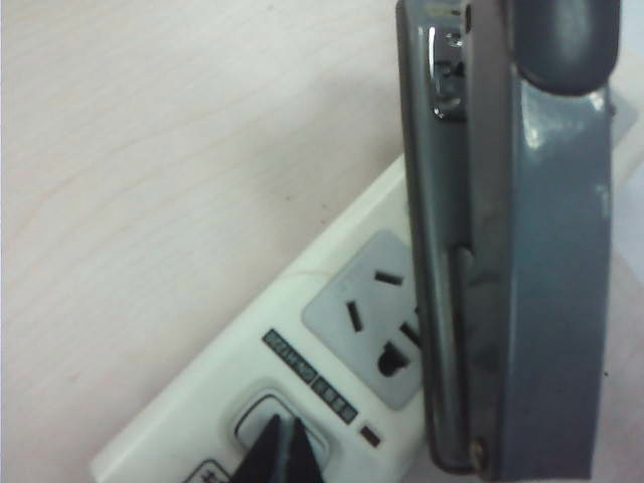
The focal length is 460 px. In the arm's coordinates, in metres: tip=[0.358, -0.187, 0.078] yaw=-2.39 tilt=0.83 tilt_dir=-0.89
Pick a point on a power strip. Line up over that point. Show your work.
Power strip: at (252, 372)
Going straight down, the gripper lands at: (286, 422)
Offset right in the image: about -0.008 m
Offset up in the image: about 0.010 m
Image right, in the arm's axes = (cos(yaw), sin(yaw)) = (cos(-2.39), sin(-2.39)) = (-0.731, -0.683)
Image up, in the arm's axes = (-sin(yaw), cos(yaw)) = (0.683, -0.731)
Move = offset right * image right + offset up * image up = -0.008 * (-0.731, -0.683) + 0.010 * (0.683, -0.731) = (0.013, -0.002) m
New position = tip + move = (0.358, -0.187) + (0.013, -0.002) = (0.371, -0.189) m
Length of the move = sqrt(0.013^2 + (-0.002)^2) = 0.013 m
Already lined up (within 0.02 m)? 0.013 < 0.02, so yes
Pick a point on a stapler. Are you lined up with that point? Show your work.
Stapler: at (514, 231)
Going straight down, the gripper lands at: (286, 422)
Offset right in the image: about 0.041 m
Offset up in the image: about 0.035 m
Image right, in the arm's axes = (cos(yaw), sin(yaw)) = (cos(-2.39), sin(-2.39)) = (-0.731, -0.683)
Image up, in the arm's axes = (-sin(yaw), cos(yaw)) = (0.683, -0.731)
Move = offset right * image right + offset up * image up = 0.041 * (-0.731, -0.683) + 0.035 * (0.683, -0.731) = (-0.006, -0.054) m
New position = tip + move = (0.358, -0.187) + (-0.006, -0.054) = (0.352, -0.241) m
Length of the move = sqrt((-0.006)^2 + (-0.054)^2) = 0.054 m
Lined up (within 0.02 m)? 0.054 >= 0.02, so no
